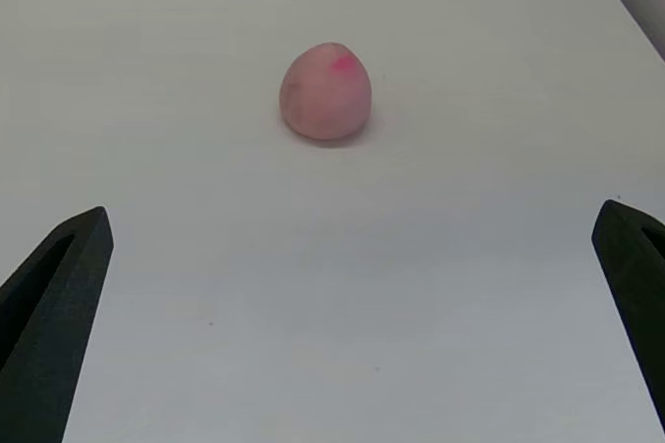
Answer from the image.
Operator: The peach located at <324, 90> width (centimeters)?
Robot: 5.9
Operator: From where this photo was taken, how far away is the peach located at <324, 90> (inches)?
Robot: 15.3
